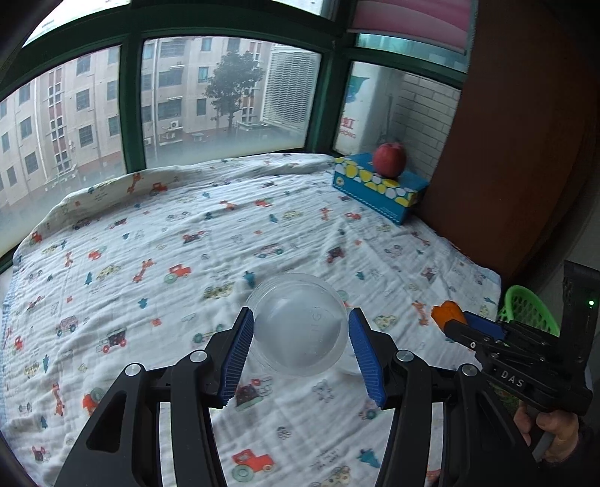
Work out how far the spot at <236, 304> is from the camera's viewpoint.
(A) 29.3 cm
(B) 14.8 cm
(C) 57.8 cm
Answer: A
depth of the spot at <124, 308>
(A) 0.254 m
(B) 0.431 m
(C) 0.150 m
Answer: A
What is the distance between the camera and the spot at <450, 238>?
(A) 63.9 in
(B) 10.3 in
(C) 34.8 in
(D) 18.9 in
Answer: D
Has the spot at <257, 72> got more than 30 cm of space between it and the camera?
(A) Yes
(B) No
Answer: A
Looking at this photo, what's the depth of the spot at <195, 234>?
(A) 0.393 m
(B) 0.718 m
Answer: A
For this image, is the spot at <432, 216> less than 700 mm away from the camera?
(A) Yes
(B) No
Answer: A
